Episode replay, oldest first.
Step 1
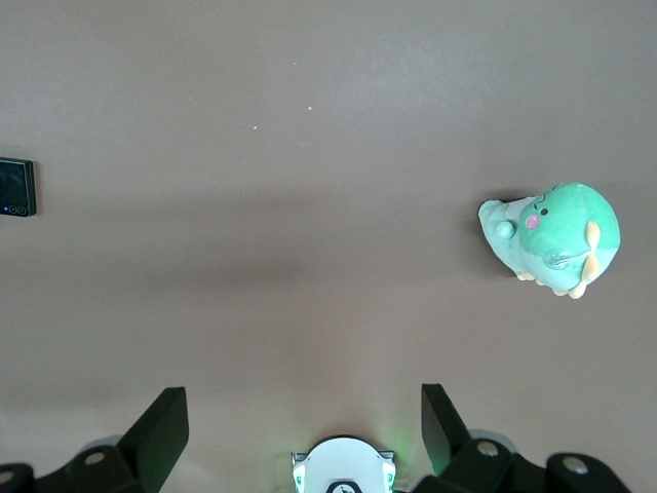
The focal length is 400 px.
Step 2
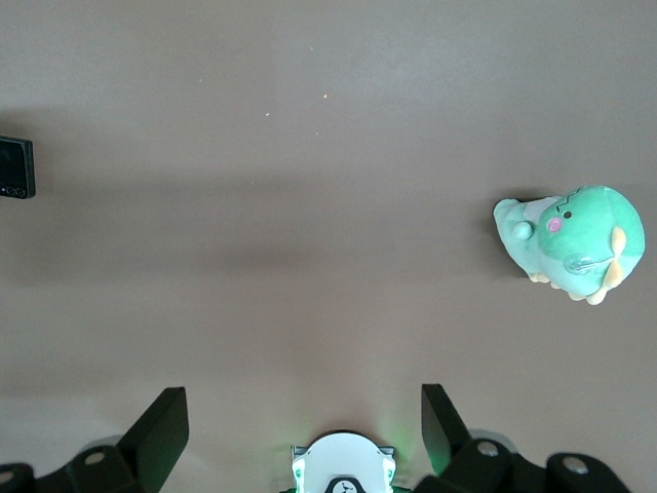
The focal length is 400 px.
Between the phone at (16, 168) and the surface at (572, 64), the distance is seven hundred seventy-one millimetres.
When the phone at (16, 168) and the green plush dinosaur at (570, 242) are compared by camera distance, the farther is the phone.
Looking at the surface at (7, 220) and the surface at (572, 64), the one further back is the surface at (7, 220).
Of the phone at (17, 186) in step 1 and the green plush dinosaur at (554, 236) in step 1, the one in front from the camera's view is the green plush dinosaur.
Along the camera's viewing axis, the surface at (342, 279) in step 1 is six hundred twenty-six millimetres out.
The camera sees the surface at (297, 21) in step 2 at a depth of five hundred four millimetres.
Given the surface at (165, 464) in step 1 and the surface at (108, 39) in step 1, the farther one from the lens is the surface at (108, 39) in step 1.
